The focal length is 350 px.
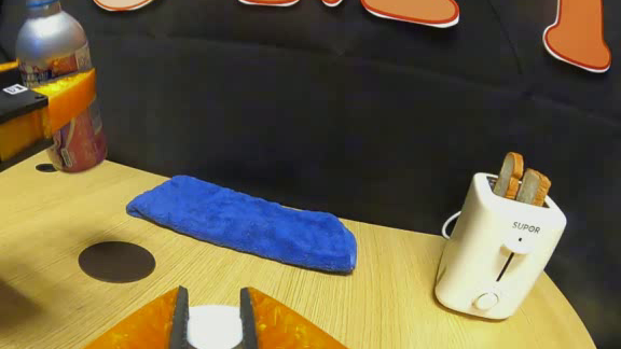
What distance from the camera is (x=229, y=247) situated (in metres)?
0.449

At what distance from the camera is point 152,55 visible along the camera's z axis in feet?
1.818

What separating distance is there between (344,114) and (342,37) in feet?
0.439

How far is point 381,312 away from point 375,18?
0.440 meters

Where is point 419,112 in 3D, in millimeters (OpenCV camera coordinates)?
(169, -99, 497)

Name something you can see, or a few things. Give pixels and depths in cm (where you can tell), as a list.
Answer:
- teacup lid (215, 331): 11.8 cm
- toaster (497, 255)

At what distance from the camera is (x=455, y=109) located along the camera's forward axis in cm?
48.0

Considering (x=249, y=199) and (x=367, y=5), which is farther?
(x=249, y=199)

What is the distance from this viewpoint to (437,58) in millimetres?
457

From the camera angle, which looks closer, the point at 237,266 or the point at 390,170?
the point at 237,266

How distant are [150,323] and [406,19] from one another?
50.1 cm

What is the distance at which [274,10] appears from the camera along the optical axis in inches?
19.15

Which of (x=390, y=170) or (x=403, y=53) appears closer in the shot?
(x=403, y=53)

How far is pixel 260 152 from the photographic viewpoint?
1.903 ft

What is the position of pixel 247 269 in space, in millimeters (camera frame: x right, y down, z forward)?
(-72, 135, 409)

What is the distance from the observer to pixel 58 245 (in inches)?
13.10

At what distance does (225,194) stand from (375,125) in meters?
0.277

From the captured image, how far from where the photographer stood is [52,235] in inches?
13.56
